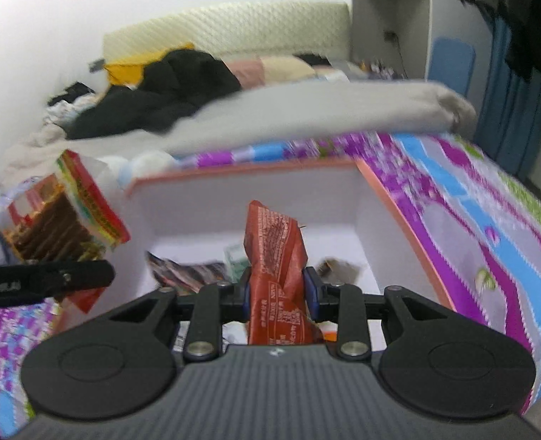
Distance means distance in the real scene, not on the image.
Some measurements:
Question: How distant is point <162, 88> from point <268, 244>?
Answer: 86.4 cm.

Question: camera to point <88, 70> distance pls
Answer: 149.4 cm.

Question: Who's closer to the camera, point <320, 112> or point <268, 244>?
Answer: Point <268, 244>.

